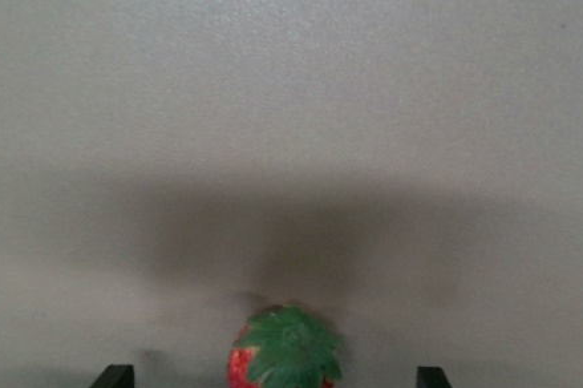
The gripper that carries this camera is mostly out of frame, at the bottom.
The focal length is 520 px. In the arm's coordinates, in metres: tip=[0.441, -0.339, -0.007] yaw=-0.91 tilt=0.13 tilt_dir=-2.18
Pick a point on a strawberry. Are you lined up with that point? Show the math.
Strawberry: pixel (284, 372)
Spot straight below the gripper: (276, 381)
Gap right in the image ~ 0.004 m
Gap up in the image ~ 0.016 m
Image right, in the arm's axes = (cos(yaw), sin(yaw)) = (cos(-0.91), sin(-0.91)) = (0.614, -0.790)
Image up, in the arm's axes = (-sin(yaw), cos(yaw)) = (0.790, 0.614)
Move = gap right * image right + gap up * image up = 0.004 * (0.614, -0.790) + 0.016 * (0.790, 0.614) = (0.015, 0.007) m
Target = tip + move = (0.441, -0.339) + (0.015, 0.007) = (0.456, -0.332) m
Length of the move = sqrt(0.015**2 + 0.007**2) = 0.017 m
Lined up (within 0.02 m)? 0.017 < 0.02, so yes
